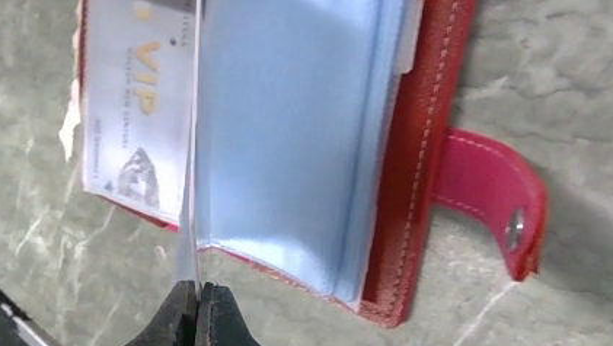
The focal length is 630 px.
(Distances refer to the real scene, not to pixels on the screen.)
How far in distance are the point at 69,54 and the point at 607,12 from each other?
0.682 ft

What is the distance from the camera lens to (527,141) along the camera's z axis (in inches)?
6.49

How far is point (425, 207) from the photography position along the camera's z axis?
7.07 inches

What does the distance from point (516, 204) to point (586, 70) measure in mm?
34

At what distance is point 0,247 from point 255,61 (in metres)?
0.222

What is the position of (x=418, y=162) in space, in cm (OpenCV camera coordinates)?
(3.0, -0.3, 17.7)

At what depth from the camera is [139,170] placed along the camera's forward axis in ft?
0.788

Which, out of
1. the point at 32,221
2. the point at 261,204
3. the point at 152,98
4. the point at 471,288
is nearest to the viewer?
the point at 471,288

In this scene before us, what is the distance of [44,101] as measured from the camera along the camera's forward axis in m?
0.286

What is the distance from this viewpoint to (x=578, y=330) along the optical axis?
0.537ft

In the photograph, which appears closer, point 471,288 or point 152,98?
point 471,288

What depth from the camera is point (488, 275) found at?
175mm

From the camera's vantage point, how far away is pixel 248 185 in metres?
0.205

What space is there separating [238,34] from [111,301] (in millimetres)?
147

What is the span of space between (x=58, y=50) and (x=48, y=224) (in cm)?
8.7

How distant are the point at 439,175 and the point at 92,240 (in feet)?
0.565

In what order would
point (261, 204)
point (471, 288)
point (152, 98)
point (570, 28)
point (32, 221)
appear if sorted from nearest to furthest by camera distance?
point (570, 28) < point (471, 288) < point (261, 204) < point (152, 98) < point (32, 221)

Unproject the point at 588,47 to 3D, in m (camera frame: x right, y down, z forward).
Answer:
(0.064, -0.028, 0.154)

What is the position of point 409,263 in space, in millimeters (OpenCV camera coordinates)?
(29, 26, 185)

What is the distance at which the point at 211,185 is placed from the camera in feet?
0.703

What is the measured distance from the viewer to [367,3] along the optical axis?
173mm

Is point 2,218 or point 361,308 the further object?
point 2,218

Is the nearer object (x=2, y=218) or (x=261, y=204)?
(x=261, y=204)
